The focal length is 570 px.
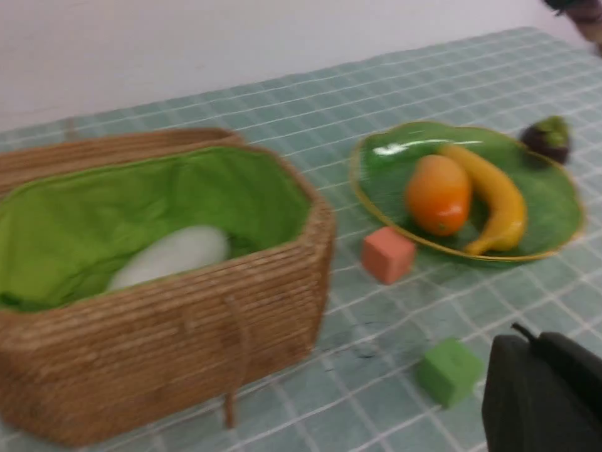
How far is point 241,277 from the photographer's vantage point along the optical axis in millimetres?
374

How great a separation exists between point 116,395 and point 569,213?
476 mm

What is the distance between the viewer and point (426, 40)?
0.998m

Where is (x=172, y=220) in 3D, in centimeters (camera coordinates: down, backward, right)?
(-0.5, -51.3, -11.6)

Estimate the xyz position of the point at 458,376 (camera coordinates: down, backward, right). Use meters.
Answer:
(0.116, -0.433, 0.121)

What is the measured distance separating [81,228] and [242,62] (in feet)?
1.437

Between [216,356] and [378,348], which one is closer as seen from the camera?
[216,356]

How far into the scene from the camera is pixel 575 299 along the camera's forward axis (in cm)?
56.0

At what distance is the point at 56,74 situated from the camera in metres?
0.704

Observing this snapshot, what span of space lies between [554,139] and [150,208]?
46.7 cm

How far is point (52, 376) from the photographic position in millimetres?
339

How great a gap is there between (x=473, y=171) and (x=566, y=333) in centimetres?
20.1

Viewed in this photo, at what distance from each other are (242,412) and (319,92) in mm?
557

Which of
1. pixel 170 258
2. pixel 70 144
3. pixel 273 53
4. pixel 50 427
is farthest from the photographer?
pixel 273 53

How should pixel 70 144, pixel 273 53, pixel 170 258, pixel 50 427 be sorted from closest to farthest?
pixel 50 427, pixel 170 258, pixel 70 144, pixel 273 53

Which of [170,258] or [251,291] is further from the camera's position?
[170,258]

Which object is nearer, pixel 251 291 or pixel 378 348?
pixel 251 291

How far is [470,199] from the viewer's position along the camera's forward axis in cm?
62.7

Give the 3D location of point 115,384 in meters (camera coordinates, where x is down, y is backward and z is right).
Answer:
(0.102, -0.366, -0.119)

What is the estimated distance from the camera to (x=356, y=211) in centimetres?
64.0

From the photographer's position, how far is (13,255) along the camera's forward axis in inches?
16.91

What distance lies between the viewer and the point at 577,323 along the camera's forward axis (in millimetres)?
536

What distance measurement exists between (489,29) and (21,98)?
812 millimetres
